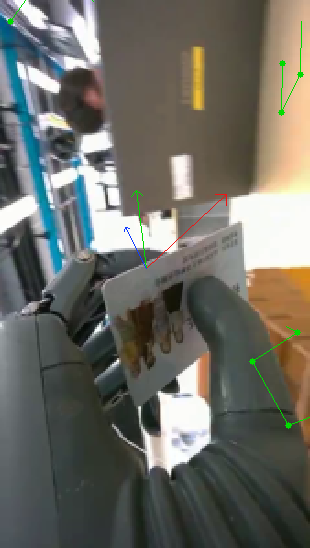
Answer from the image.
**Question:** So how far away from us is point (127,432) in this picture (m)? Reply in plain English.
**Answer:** It's roughly 0.743 m from the lens.

